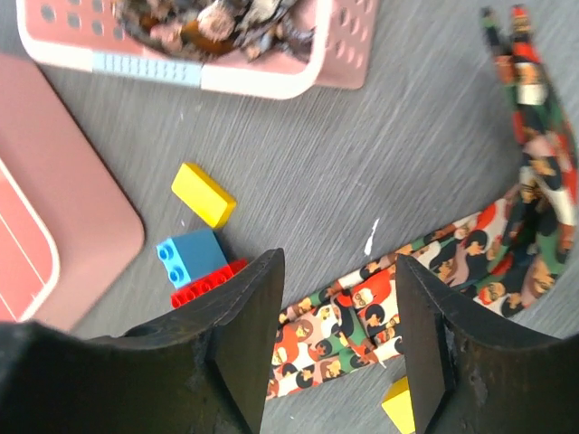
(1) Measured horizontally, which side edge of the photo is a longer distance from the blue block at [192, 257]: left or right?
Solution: right
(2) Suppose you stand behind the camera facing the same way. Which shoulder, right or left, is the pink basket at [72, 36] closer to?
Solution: left
